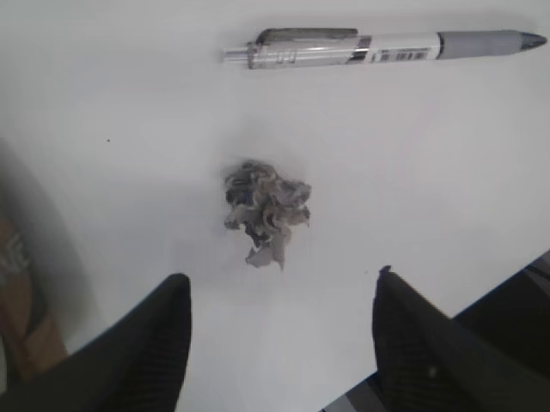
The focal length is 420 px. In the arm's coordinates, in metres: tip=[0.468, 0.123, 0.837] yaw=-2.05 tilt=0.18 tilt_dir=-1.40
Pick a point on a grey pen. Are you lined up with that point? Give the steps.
Grey pen: at (279, 47)
Spot straight below the gripper: (263, 238)
Error right in the image ≈ 0.010 m
Error up in the image ≈ 0.074 m
Image right, in the arm's axes = (cos(yaw), sin(yaw)) = (cos(-2.05), sin(-2.05)) = (-0.461, -0.887)
Image up, in the arm's axes = (-sin(yaw), cos(yaw)) = (0.887, -0.461)
Move = error right · image right + error up · image up = 0.010 · (-0.461, -0.887) + 0.074 · (0.887, -0.461) = (0.061, -0.043) m
Target = tip + move = (0.468, 0.123) + (0.061, -0.043) = (0.529, 0.080) m
Length of the move = √(0.061² + (-0.043)²) = 0.075 m
Lined up (within 0.02 m)? 0.075 ≥ 0.02, so no
